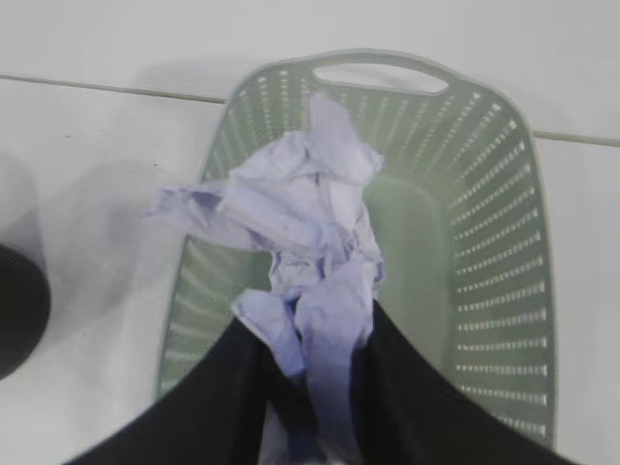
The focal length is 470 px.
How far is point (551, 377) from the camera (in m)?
0.188
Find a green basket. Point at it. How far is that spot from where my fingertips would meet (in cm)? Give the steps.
Where the fingertips would meet: pixel (307, 314), depth ≈ 12.1 cm
Green basket: pixel (455, 198), depth ≈ 28.7 cm
Ahead = object depth - fingertip depth = 28.7 - 12.1 = 16.6 cm
Right of the fingertips ≈ 8.8 cm
Down from the fingertips ≈ -3.5 cm
Total distance = √(ahead² + right² + down²) = √(16.6² + 8.8² + (-3.5)²) = 19.1 cm
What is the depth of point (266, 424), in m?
0.097
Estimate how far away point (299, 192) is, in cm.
10.1
